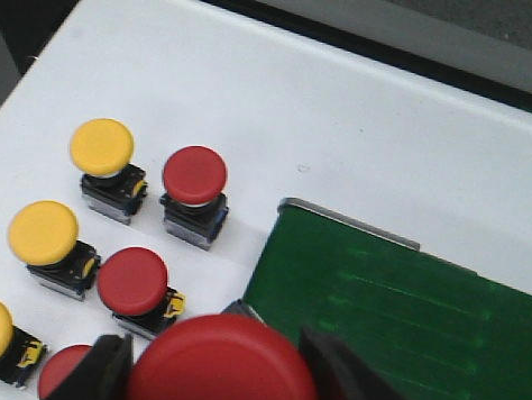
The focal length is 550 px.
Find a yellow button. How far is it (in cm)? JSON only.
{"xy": [102, 145], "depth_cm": 32.4}
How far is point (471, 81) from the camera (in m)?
0.437
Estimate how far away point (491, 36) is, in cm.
38.6
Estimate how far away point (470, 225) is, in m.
0.387
